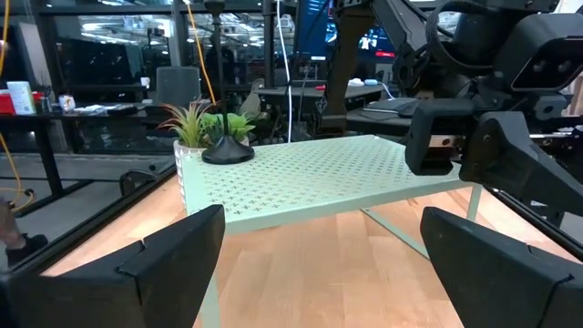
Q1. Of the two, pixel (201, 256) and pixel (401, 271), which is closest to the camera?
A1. pixel (201, 256)

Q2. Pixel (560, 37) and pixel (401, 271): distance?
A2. ~0.291 m

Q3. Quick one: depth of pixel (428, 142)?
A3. ~0.237 m

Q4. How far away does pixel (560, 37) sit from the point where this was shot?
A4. ~0.206 m

